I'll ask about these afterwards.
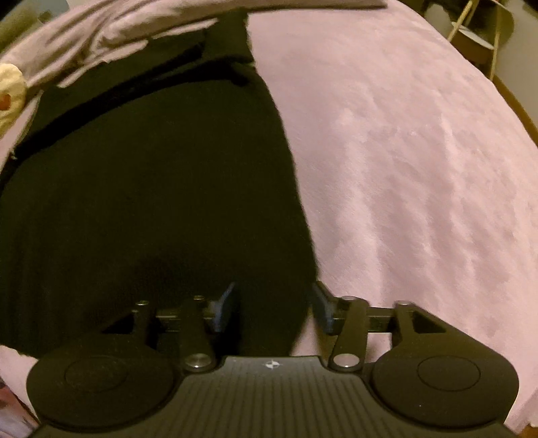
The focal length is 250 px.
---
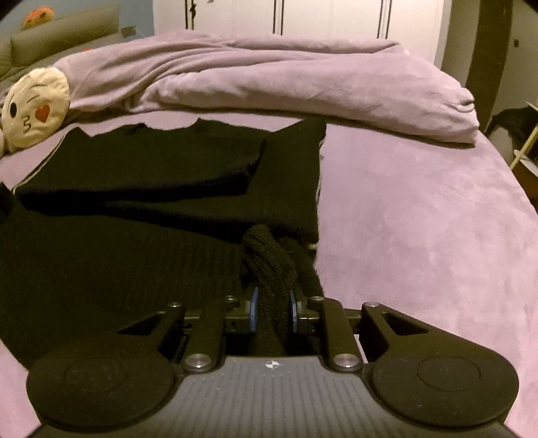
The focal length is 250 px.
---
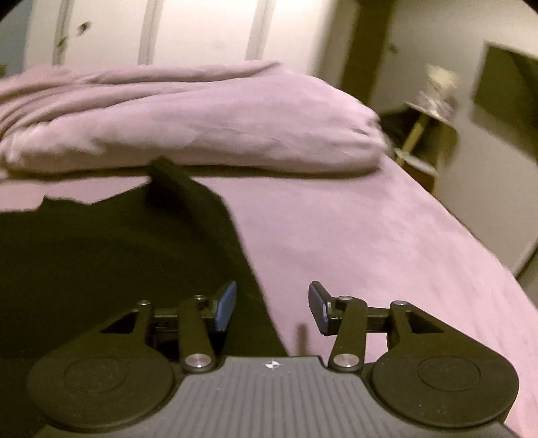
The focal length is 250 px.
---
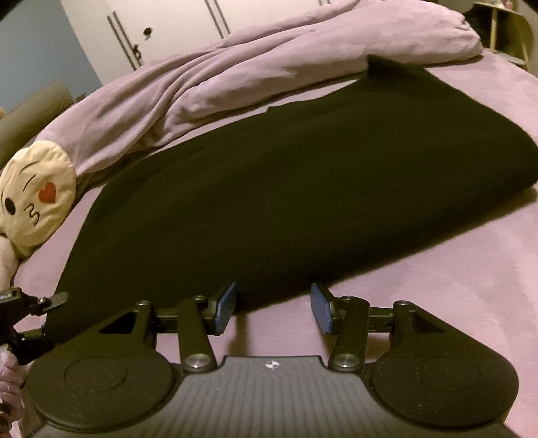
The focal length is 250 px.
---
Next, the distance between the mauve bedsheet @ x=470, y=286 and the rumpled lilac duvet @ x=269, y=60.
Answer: 49.9 cm
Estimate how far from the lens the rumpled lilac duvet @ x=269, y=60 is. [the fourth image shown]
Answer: 42.6 cm
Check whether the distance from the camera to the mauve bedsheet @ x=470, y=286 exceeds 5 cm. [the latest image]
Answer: yes
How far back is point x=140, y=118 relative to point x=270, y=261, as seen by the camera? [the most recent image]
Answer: 32.0 cm
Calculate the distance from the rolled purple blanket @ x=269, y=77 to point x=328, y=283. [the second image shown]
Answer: 42.8 cm
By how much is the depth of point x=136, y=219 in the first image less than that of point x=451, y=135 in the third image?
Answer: 133.8 cm
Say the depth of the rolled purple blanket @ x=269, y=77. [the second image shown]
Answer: 44.6 cm
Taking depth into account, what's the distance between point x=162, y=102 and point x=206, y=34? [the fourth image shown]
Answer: 160.7 cm
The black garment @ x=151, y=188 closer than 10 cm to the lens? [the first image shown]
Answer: no
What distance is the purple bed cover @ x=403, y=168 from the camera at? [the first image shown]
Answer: 20.1 cm
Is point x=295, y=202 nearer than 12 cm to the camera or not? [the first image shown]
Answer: no
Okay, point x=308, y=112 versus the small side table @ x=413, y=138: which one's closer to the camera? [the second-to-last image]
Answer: point x=308, y=112
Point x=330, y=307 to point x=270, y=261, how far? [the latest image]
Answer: 7.8 cm
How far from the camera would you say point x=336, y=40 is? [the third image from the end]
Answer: 64.3 cm
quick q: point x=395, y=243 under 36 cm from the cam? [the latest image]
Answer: yes
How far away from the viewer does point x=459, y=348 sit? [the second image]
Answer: 5.1 cm
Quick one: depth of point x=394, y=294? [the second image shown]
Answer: 19.0 cm
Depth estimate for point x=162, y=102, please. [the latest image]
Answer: 47.7 cm
